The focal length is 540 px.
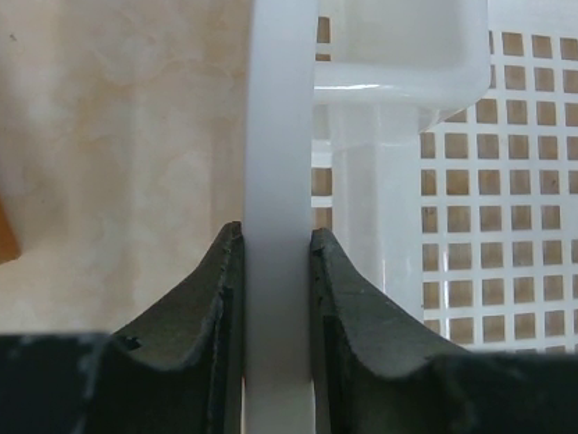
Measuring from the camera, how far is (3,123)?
0.243 meters

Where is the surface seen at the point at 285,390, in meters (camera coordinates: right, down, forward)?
(-0.001, 0.039, 0.127)

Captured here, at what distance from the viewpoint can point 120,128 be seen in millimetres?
257

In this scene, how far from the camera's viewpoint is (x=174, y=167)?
0.866 feet

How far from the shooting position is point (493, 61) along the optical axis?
0.299 metres

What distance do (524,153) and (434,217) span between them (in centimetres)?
6.8

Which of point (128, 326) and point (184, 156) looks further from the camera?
point (184, 156)

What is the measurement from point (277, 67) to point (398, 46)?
0.349 ft

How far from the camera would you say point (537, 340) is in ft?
1.005

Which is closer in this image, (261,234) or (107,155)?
(261,234)

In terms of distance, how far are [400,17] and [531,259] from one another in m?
0.165

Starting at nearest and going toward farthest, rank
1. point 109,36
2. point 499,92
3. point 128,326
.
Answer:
1. point 128,326
2. point 109,36
3. point 499,92

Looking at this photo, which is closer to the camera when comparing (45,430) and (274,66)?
(45,430)

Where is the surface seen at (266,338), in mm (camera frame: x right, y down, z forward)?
(-5, 27, 126)

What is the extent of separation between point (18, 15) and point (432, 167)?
0.219 meters

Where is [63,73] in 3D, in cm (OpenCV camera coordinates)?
(-10.7, -6.8, 24.9)

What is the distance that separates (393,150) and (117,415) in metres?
0.243

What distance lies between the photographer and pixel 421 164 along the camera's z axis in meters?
0.288

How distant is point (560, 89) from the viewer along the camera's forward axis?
1.019ft

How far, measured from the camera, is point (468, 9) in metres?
0.190

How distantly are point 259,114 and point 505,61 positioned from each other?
0.748 feet

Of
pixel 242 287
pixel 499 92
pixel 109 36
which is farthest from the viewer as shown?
pixel 499 92

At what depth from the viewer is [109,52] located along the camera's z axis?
254 millimetres
